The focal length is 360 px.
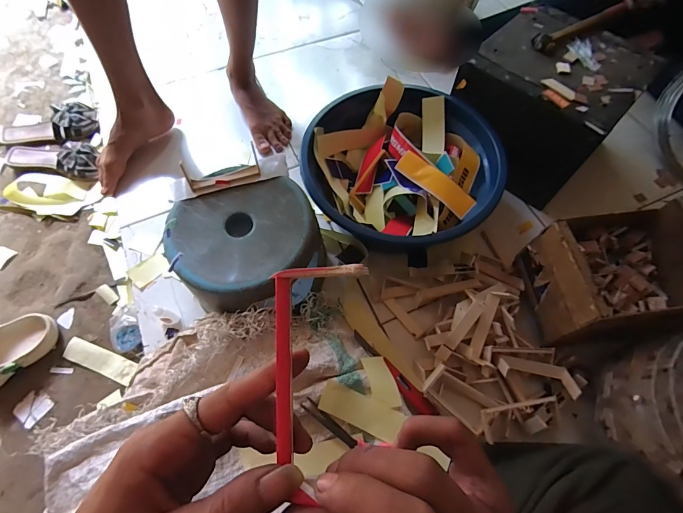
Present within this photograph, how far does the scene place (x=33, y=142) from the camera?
36.77 inches

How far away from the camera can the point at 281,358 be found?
18.4cm

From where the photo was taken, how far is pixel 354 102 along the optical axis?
704 millimetres

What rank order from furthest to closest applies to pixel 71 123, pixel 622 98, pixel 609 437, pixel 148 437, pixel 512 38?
pixel 71 123 → pixel 512 38 → pixel 622 98 → pixel 609 437 → pixel 148 437

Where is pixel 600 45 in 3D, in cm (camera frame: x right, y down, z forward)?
(47.2, -38.4, 65.0)

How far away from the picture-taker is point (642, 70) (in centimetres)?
62.0

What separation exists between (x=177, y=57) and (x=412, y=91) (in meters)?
0.663

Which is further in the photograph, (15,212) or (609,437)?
(15,212)

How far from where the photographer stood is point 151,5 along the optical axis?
3.311 ft

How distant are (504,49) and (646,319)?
513 millimetres

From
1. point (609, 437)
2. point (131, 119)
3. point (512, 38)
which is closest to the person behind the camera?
point (609, 437)

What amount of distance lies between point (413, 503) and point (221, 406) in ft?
0.340

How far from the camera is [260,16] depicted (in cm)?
96.7

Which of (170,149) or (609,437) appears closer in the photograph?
(609,437)

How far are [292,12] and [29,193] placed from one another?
82.9 centimetres

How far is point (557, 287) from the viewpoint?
54.3 cm

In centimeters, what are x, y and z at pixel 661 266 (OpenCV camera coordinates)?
(47.8, 1.5, 53.4)

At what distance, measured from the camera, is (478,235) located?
710 millimetres

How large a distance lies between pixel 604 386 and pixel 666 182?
0.514 meters

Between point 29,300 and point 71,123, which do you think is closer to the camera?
point 29,300

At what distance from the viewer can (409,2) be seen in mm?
1000

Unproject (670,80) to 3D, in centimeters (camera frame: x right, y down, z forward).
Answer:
(70.1, -37.4, 76.0)

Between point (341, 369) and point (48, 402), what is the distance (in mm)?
605
